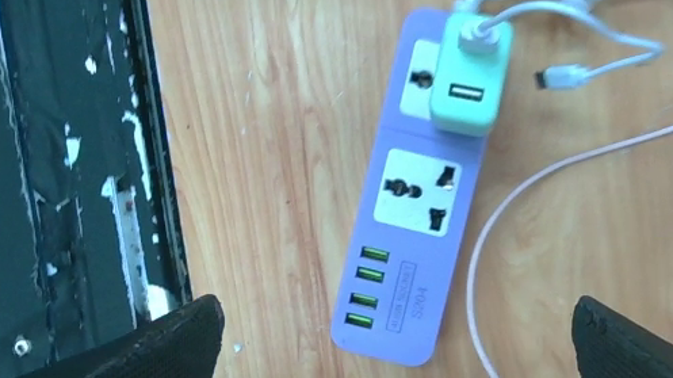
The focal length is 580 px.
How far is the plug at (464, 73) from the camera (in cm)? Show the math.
Actual size ~ 2.5 cm
Edge pixels: (437, 67), (504, 82)
Size in pixels = sqrt((504 - 437)**2 + (82 - 67)**2) = 69 px
Depth = focal length * actual size / size in pixels = 580 * 2.5 / 69 = 21.0 cm
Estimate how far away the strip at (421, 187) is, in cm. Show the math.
Actual size ~ 4.9 cm
Edge pixels: (366, 174), (472, 200)
Size in pixels = sqrt((472 - 366)**2 + (200 - 174)**2) = 109 px
Depth = focal length * actual size / size in pixels = 580 * 4.9 / 109 = 26.1 cm
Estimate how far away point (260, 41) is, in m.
0.289
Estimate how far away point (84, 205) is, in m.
0.296
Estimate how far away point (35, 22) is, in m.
0.290
